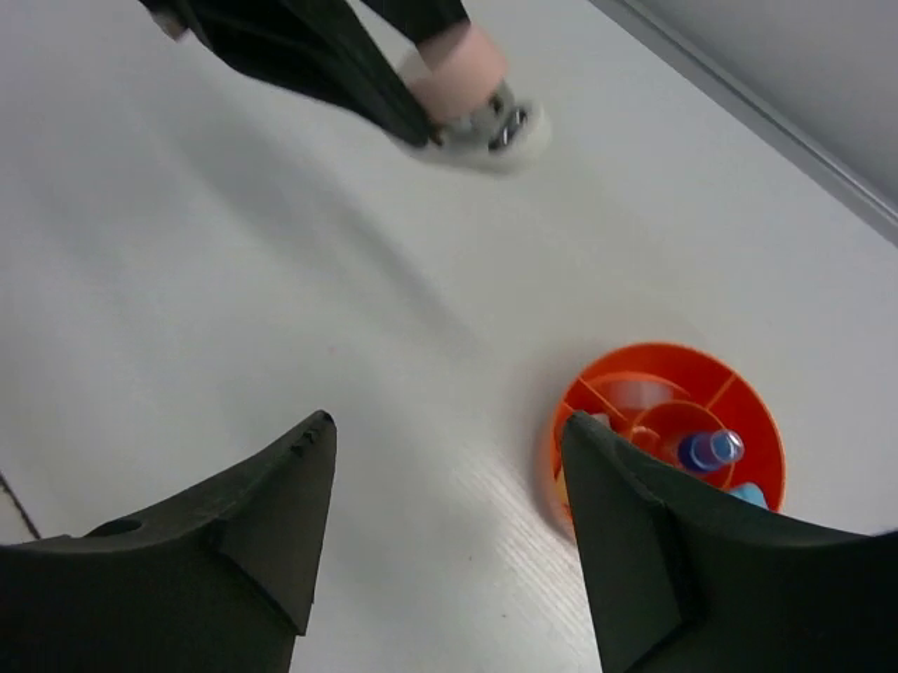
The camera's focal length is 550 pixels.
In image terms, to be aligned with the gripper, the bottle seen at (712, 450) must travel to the left.
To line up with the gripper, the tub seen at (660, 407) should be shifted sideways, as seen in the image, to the left.
